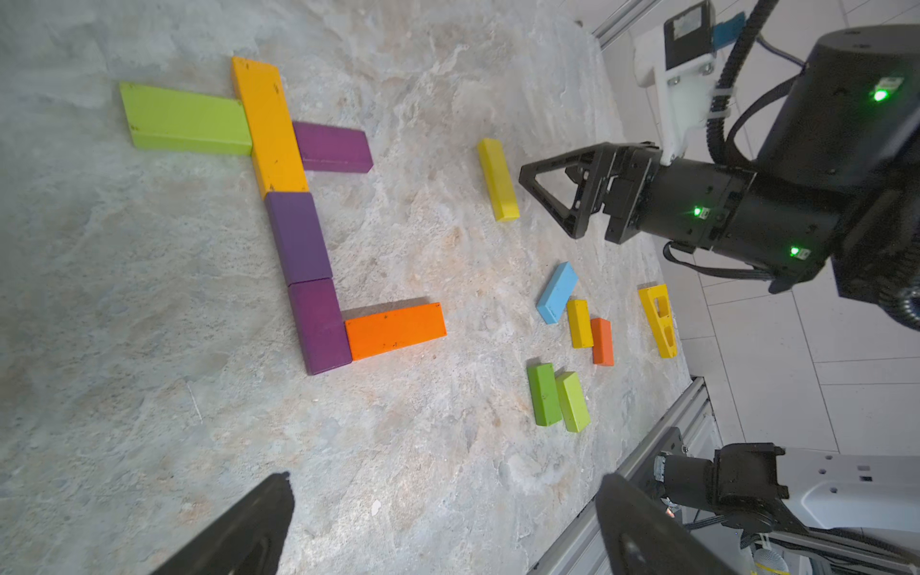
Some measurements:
Taken left-right from the claw, the purple block at <333, 148> is located 9 cm left.
The range from the camera to the purple block at <333, 148> is 24 cm.
As shown by the wrist cam, the gripper reaches the purple block at <333, 148> in aim by moving up.
